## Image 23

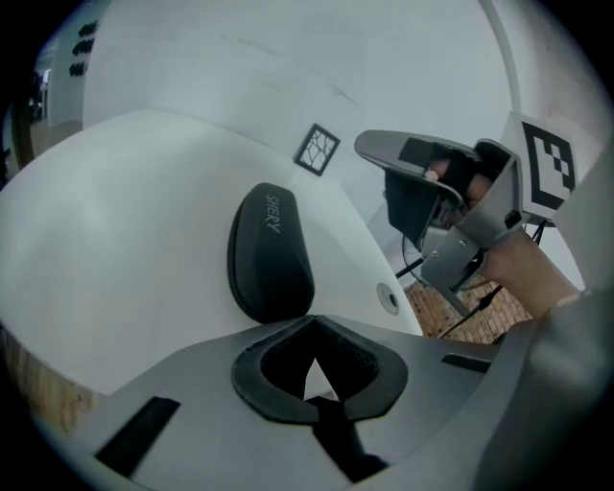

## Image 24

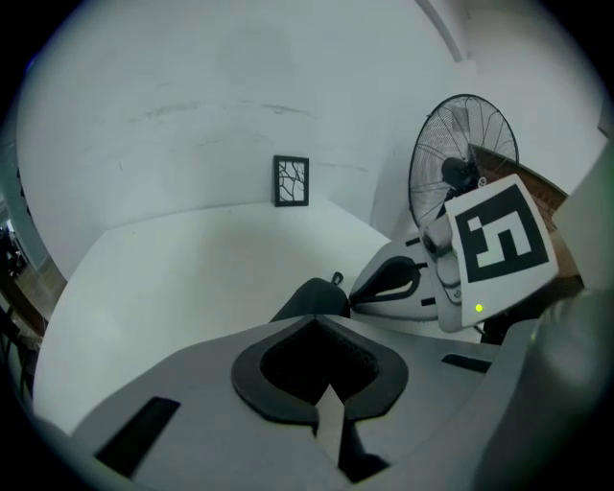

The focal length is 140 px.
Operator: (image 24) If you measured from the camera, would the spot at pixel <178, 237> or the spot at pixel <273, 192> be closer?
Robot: spot at pixel <178, 237>
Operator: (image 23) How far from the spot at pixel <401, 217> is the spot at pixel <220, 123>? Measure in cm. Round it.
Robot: 56
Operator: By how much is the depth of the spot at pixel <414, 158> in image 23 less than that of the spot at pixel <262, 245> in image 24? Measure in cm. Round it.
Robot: 20
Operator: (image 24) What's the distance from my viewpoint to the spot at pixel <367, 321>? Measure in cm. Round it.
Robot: 18
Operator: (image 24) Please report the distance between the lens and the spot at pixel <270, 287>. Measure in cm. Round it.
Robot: 20
